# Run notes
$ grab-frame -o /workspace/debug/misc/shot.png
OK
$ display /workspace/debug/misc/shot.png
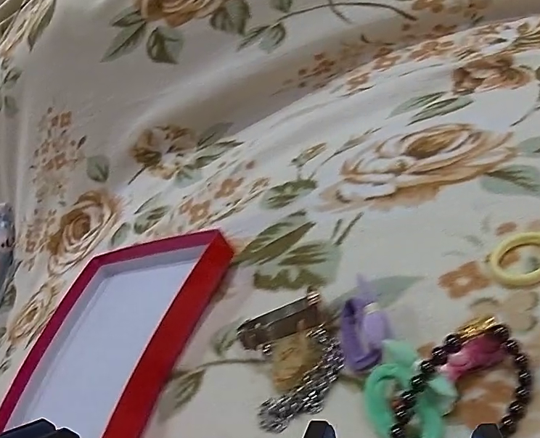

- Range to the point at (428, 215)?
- 0.269 m
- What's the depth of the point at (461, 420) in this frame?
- 0.153 m
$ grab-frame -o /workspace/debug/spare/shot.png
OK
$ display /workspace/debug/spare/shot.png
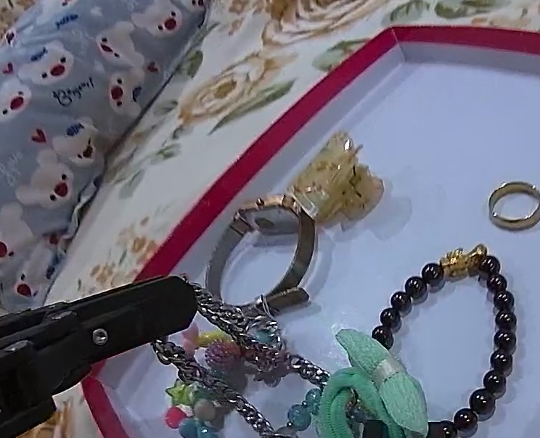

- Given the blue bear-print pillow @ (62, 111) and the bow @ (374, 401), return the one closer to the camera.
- The bow
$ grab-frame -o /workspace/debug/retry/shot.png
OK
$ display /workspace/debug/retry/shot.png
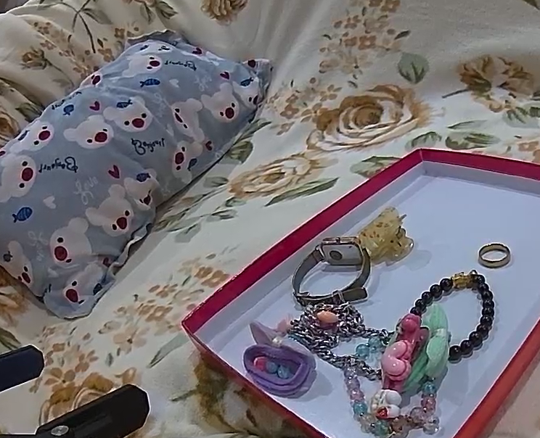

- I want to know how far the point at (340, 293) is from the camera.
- 0.286 m
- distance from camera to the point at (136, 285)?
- 0.509 m
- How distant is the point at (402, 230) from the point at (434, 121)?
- 0.276 m
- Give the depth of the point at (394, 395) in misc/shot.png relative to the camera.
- 0.172 m
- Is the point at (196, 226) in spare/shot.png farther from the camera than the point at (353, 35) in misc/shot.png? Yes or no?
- No
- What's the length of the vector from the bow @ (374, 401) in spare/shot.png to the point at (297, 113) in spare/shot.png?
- 0.176 m
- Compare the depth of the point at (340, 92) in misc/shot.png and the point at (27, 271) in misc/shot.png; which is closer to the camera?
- The point at (340, 92) in misc/shot.png
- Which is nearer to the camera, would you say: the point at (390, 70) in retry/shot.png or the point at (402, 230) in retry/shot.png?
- The point at (402, 230) in retry/shot.png
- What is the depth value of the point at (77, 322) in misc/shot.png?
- 0.419 m
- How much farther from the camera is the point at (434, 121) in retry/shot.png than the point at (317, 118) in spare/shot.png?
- 0.280 m
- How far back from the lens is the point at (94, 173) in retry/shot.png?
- 0.574 m
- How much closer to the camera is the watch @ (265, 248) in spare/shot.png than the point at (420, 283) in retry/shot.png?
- 0.065 m
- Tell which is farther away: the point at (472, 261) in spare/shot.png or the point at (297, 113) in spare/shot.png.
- The point at (297, 113) in spare/shot.png
